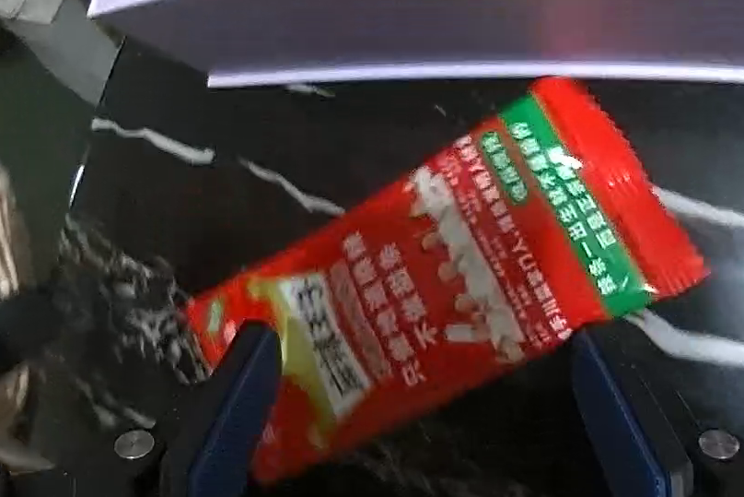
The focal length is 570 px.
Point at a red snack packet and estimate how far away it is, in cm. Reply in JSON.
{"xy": [532, 230], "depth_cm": 12.6}
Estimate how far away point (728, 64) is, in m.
0.114
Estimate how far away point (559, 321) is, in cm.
12.0
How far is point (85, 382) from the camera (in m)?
0.192
